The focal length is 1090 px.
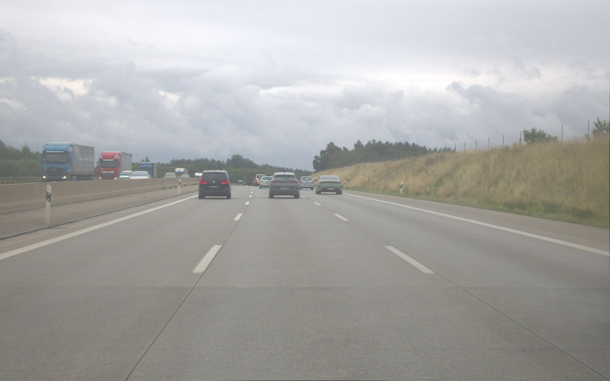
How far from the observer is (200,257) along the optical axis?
62.9 feet

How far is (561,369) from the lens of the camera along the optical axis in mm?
8447

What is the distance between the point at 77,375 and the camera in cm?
805

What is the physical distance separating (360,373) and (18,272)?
29.6ft

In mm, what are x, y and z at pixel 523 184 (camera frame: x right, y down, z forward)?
(12317, -96, 60748)

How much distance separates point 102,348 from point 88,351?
13cm

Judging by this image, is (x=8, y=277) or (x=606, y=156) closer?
(x=8, y=277)

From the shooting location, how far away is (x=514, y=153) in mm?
74788

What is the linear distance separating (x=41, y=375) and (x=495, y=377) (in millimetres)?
3408

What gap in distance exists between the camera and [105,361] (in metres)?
8.71

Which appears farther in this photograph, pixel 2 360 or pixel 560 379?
pixel 2 360

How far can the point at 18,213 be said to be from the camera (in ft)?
108

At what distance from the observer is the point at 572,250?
2140 cm

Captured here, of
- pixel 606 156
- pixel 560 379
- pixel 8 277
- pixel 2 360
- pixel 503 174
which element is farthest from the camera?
pixel 503 174

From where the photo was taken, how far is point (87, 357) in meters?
8.91

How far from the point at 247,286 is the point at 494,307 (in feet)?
11.9

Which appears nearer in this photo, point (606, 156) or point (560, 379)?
point (560, 379)

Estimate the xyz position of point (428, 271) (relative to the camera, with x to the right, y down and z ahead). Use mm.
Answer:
(1917, 1292, 16621)

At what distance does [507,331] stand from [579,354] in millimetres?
1302

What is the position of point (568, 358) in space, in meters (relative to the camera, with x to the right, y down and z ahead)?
(2.17, 1.40, 8.90)

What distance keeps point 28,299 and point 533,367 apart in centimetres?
665

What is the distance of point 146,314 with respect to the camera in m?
11.6

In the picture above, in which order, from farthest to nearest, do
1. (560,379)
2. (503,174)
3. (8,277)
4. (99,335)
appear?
(503,174) → (8,277) → (99,335) → (560,379)
